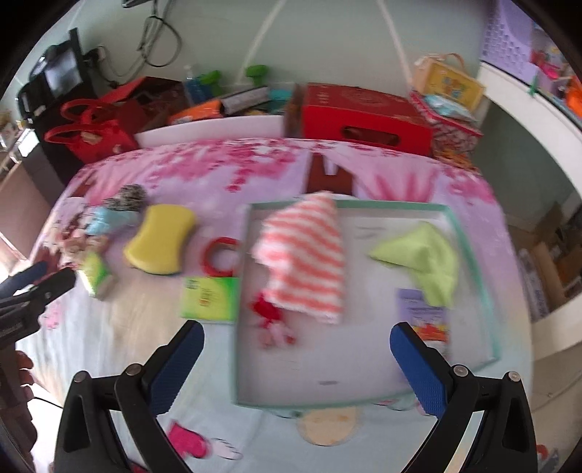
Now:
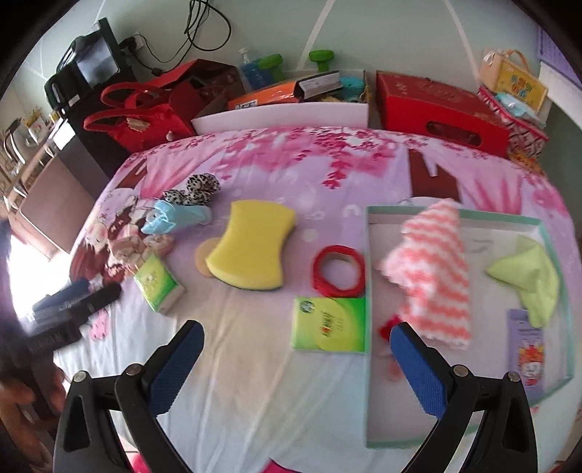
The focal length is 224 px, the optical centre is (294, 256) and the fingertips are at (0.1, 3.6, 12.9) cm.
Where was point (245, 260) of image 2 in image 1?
[152, 252]
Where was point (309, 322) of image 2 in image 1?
[192, 296]
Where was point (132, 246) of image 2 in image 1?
[78, 245]
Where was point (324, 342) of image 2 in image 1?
[202, 311]
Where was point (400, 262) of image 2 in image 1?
[263, 246]
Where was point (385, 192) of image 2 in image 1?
[277, 192]
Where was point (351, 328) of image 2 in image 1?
[224, 301]
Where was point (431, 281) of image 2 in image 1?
[287, 260]
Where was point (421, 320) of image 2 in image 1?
[281, 294]
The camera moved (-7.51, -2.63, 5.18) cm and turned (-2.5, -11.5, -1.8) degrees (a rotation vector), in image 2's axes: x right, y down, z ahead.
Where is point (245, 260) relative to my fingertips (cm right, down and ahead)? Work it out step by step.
Same point in image 1: (152, 252)
Lens distortion: too large to triangulate
Depth by eye ≈ 20.7 cm
Right of the camera = (x - centre x) · depth / focal length = (245 - 294) · 20.7 / 224 = -4.5 cm
Down from the camera = (y - centre y) · depth / focal length = (260 - 256) · 20.7 / 224 = 0.4 cm
From the fingertips = (right, down, depth) - fingertips = (-4.5, 0.4, 20.7) - (0.1, 3.6, 12.9) = (-4.6, -3.2, 7.8) cm
If I closed now, would that point be between the fingertips? no
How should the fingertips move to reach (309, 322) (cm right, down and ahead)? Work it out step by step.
Same point in image 1: (192, 296)
Lens distortion: too large to triangulate
Depth by eye ≈ 18.3 cm
Right of the camera = (x - centre x) · depth / focal length = (309 - 294) · 18.3 / 224 = 1.2 cm
Down from the camera = (y - centre y) · depth / focal length = (322 - 256) · 18.3 / 224 = 5.4 cm
From the fingertips = (right, down, depth) - fingertips = (1.2, 5.4, 18.3) - (0.1, 3.6, 12.9) = (1.1, 1.8, 5.4) cm
If I closed now, would that point be between the fingertips? no
